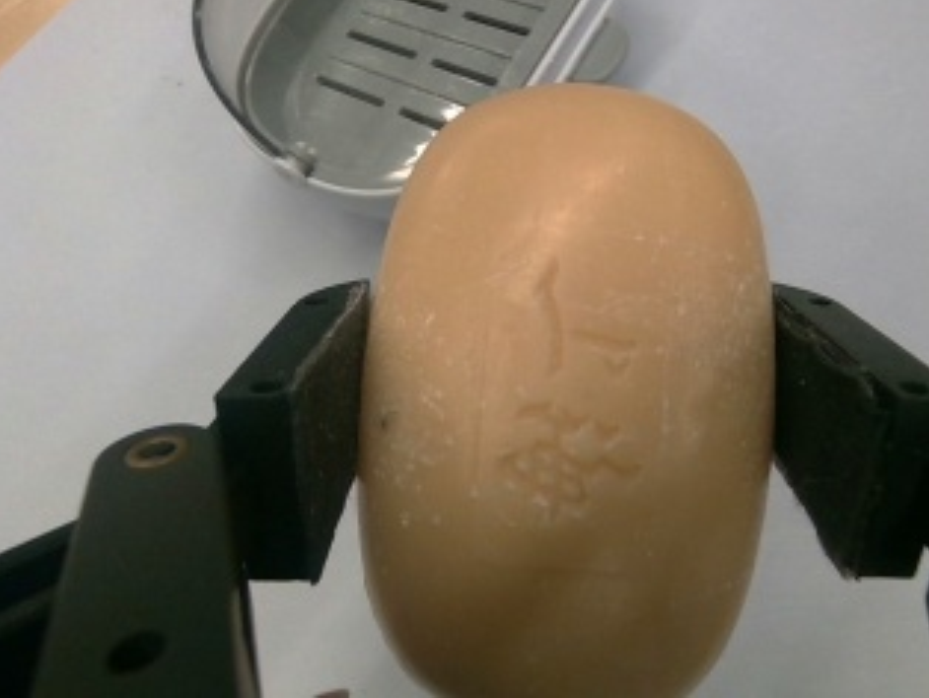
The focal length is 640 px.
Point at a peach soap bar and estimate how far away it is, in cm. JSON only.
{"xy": [566, 424], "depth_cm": 7.4}
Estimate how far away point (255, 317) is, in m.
0.199
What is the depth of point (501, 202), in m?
0.081
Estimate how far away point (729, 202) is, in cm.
8.4
